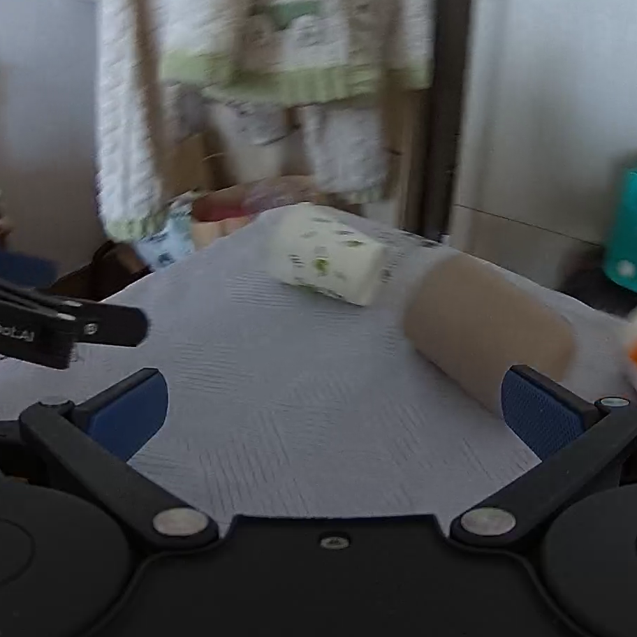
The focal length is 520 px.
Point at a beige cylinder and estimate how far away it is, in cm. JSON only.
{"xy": [467, 317], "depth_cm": 31.1}
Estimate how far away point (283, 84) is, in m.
0.72
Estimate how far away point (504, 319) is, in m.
0.30
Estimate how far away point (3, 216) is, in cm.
92.5
